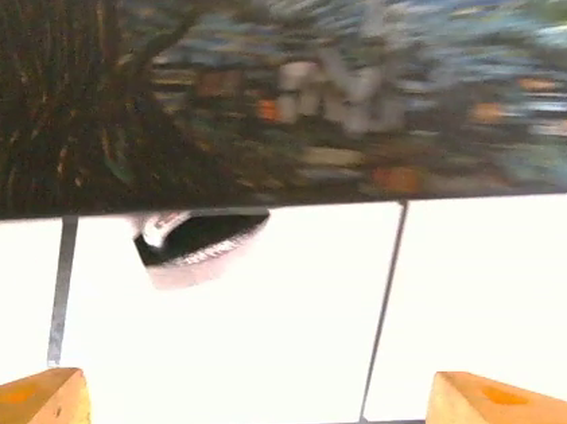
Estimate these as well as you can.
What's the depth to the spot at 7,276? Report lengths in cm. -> It's about 13.0 cm away.
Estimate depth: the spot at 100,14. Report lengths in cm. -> The camera is 5.9 cm from the spot at 100,14.
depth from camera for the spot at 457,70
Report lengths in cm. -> Maybe 8.0 cm.
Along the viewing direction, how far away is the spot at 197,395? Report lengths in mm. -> It's roughly 157 mm from the lens.
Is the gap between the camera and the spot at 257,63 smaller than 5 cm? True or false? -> false
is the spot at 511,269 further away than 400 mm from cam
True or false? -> false
